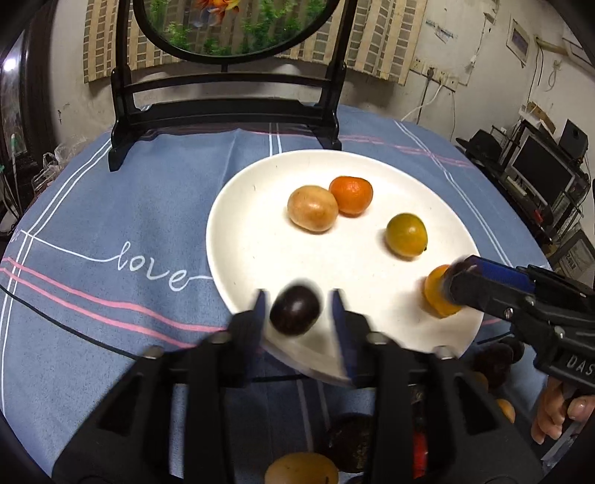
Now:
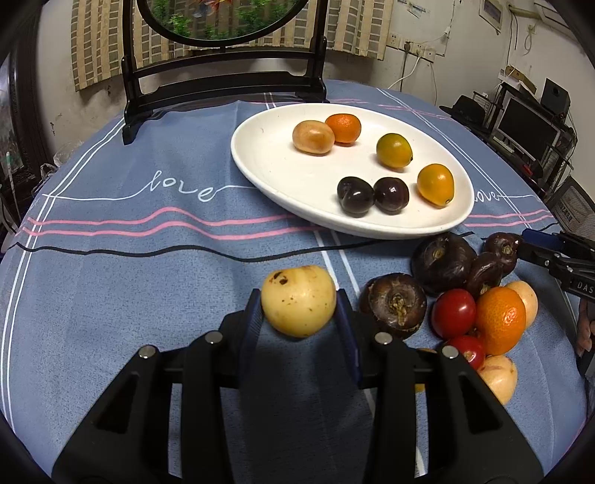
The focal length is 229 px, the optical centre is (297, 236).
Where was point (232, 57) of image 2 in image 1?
[236, 77]
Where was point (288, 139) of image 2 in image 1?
[283, 203]
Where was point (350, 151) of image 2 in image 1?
[356, 226]
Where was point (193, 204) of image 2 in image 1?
[163, 295]
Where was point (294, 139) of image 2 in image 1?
[289, 210]
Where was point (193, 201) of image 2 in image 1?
[163, 291]
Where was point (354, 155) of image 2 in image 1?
[360, 232]
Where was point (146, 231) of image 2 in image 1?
[115, 320]
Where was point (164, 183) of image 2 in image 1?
[131, 265]
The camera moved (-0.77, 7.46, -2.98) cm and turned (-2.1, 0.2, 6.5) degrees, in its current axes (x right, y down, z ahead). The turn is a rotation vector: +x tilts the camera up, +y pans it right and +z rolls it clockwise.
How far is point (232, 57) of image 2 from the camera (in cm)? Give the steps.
Match in image 1: (236, 77)
Lens distortion: too large to triangulate
Estimated depth ≈ 29.1 cm
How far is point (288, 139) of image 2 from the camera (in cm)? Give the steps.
Match in image 1: (283, 203)
Lens distortion: too large to triangulate
Estimated depth ≈ 25.8 cm
